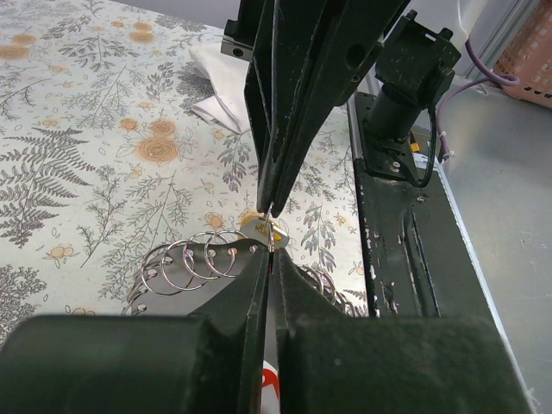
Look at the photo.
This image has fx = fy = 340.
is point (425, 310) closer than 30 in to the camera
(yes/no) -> yes
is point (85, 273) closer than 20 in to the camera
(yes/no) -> yes
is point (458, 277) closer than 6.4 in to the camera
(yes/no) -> no
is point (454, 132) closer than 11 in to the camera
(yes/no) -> no
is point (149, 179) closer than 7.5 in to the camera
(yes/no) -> no
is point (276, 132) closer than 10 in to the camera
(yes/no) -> yes
